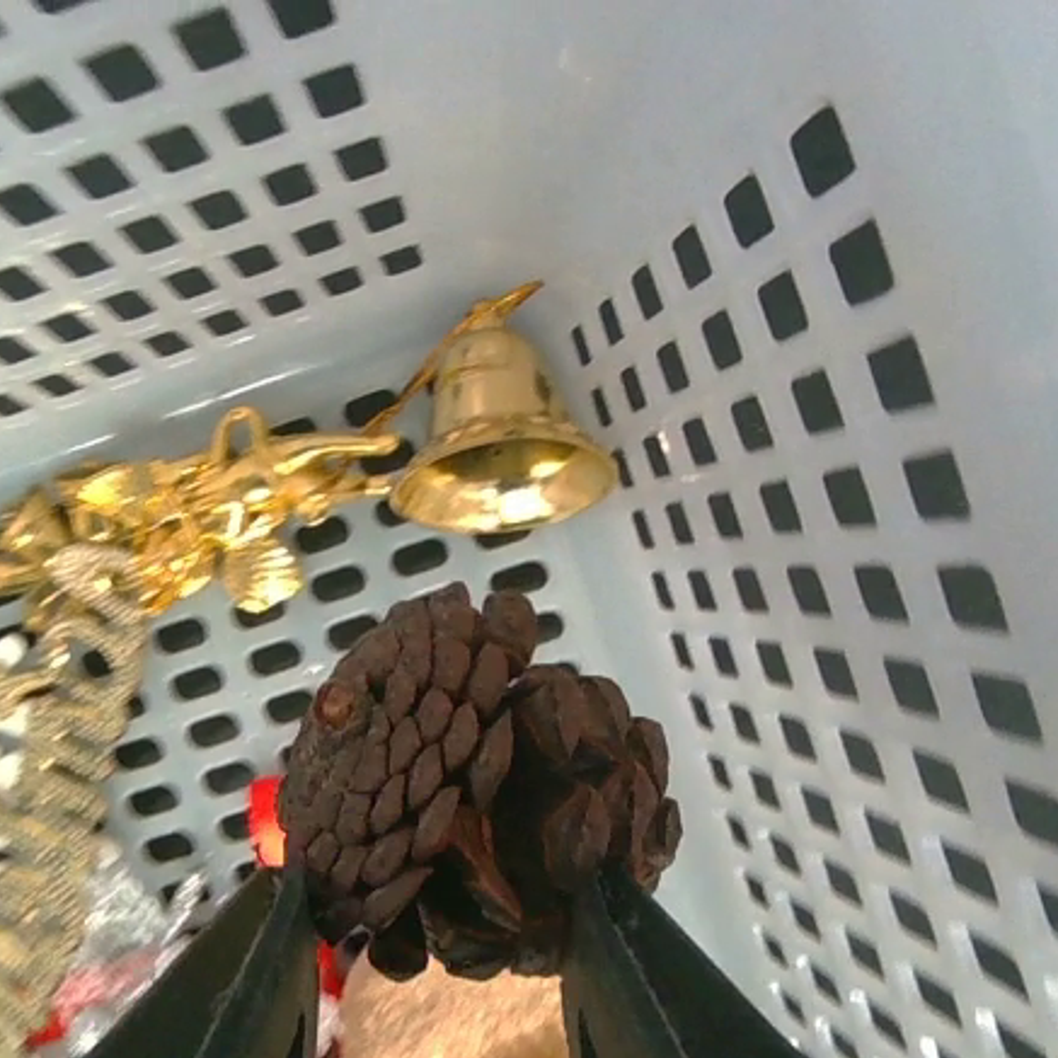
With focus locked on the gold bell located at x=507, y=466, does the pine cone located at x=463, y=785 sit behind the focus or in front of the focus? In front of the focus.
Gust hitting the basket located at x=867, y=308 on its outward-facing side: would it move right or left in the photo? Left.
